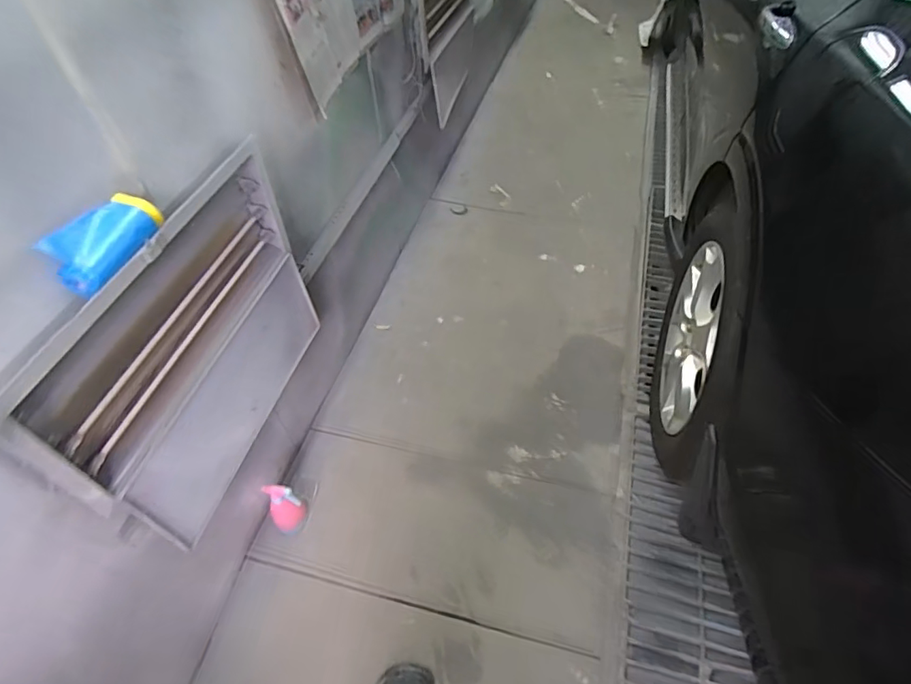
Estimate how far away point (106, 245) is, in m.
0.76
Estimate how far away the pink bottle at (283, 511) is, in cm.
134.6
